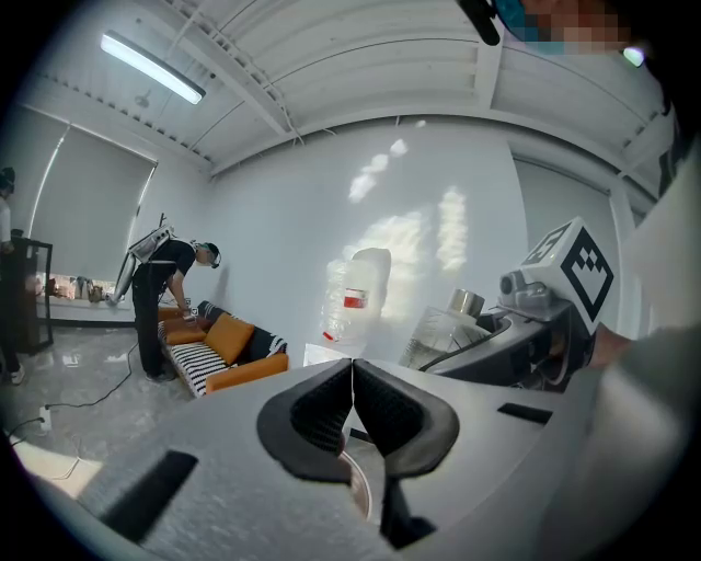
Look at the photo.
**distance from camera to the spot at pixel 341,183?**
Around 1304 millimetres.

**Depth-wise, which is further back, the spot at pixel 368,226 or the spot at pixel 333,331?**
the spot at pixel 368,226

**Please report the distance between the lens and the spot at pixel 285,194.**
Roughly 1529 millimetres.

**How far back from the lens is the spot at pixel 301,343?**
Maybe 1259 millimetres.

**please estimate depth for the spot at pixel 390,258**
Around 1094 millimetres.

